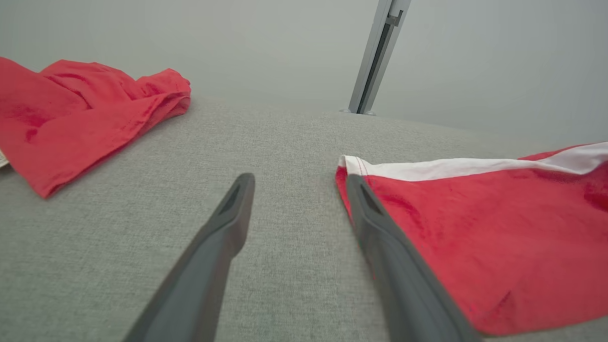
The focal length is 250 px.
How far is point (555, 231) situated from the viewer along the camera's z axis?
0.221 metres

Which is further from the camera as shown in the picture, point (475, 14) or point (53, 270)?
point (475, 14)

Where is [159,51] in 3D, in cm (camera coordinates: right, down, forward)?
(-35.2, -29.0, 58.3)

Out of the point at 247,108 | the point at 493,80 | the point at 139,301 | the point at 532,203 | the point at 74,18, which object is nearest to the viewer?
the point at 139,301

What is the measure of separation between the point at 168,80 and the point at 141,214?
215 mm

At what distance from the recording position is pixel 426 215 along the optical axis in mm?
218

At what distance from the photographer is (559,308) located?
169 mm

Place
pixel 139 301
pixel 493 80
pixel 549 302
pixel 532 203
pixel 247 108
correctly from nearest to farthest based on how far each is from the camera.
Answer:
pixel 139 301 → pixel 549 302 → pixel 532 203 → pixel 247 108 → pixel 493 80

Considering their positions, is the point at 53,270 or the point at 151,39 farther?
the point at 151,39

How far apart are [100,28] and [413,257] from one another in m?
0.779

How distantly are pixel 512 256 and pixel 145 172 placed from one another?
0.325 metres

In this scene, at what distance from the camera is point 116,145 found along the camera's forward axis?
0.227 metres

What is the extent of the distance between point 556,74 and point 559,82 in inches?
1.23

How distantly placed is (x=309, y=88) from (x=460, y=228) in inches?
20.85

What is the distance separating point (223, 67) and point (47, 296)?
581 millimetres

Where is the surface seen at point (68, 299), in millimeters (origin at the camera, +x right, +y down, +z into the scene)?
(-138, 76, 139)

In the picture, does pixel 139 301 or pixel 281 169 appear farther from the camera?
pixel 281 169

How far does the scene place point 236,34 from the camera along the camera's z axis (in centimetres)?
56.4

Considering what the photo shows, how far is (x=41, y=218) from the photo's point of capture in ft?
0.572

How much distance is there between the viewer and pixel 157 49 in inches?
22.77

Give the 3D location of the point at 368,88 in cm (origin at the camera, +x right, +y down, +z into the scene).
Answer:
(18.1, -23.2, 67.3)

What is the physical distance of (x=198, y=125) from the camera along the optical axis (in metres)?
0.292

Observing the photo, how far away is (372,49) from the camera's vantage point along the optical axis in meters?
0.597
